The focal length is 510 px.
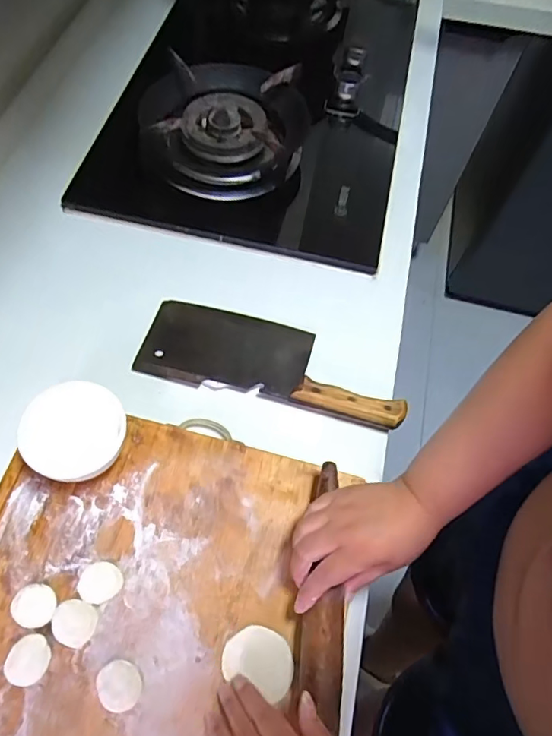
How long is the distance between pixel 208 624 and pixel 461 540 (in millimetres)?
240

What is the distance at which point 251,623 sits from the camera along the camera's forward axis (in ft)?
1.446

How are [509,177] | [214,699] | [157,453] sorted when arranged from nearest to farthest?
[214,699], [157,453], [509,177]

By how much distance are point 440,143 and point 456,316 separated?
1.861ft

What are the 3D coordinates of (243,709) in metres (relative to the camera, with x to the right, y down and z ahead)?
(-0.027, 0.268, 0.382)

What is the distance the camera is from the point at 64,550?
0.453 meters

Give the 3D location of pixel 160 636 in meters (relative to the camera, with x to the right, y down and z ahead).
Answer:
(-0.102, 0.236, 0.427)

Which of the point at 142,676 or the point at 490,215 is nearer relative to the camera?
the point at 142,676

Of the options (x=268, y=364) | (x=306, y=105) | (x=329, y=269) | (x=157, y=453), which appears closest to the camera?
(x=157, y=453)

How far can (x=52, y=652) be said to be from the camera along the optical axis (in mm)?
408

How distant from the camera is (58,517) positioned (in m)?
0.469

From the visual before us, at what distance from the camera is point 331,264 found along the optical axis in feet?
2.279

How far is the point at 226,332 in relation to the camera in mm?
616

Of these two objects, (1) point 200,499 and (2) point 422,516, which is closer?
(2) point 422,516

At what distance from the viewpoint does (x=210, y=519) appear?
1.591ft

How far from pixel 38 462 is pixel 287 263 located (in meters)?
0.411

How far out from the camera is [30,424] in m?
0.454

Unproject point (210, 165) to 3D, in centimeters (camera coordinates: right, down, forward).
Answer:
(-9.7, -28.4, 74.0)

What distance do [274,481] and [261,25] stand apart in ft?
2.956

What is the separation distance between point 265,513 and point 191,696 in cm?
16.8

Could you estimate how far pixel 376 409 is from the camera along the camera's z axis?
1.844 ft

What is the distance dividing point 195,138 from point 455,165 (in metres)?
0.935

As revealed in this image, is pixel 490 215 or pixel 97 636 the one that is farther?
pixel 490 215
